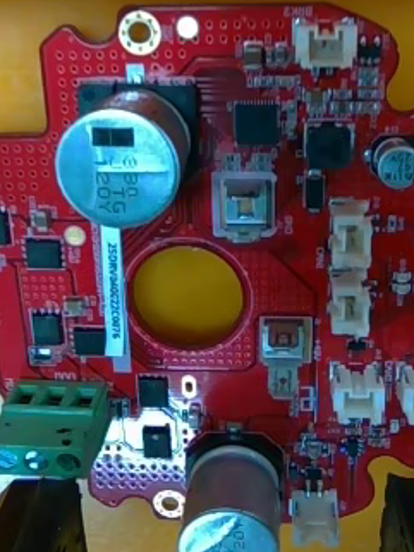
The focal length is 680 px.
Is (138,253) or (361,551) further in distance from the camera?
(361,551)

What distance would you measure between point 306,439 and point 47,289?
0.051 metres

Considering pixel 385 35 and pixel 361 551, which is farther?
pixel 361 551

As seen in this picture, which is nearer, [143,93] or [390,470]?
[143,93]

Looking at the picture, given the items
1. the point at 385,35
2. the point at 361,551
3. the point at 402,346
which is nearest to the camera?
the point at 385,35

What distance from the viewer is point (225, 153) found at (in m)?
0.101

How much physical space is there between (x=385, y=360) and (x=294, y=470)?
0.027 meters

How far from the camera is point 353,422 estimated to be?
0.386 feet

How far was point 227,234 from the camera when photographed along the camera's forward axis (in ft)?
0.349

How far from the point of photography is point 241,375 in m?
0.118

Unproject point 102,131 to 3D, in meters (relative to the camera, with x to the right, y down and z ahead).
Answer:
(-0.013, -0.018, 0.085)

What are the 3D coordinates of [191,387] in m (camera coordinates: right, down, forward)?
(-0.003, 0.019, 0.120)

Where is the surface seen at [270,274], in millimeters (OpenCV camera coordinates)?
(10, 0, 109)

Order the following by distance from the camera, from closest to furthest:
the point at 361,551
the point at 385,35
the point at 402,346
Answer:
the point at 385,35
the point at 402,346
the point at 361,551

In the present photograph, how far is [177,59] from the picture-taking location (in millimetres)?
96

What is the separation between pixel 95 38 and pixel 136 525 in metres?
0.094

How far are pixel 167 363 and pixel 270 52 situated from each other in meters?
0.055

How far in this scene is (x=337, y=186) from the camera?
0.101 m

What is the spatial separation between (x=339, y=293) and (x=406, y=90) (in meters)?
0.034

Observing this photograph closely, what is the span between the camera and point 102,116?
0.276ft

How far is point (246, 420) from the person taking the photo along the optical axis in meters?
0.121

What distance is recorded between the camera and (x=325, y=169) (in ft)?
0.328
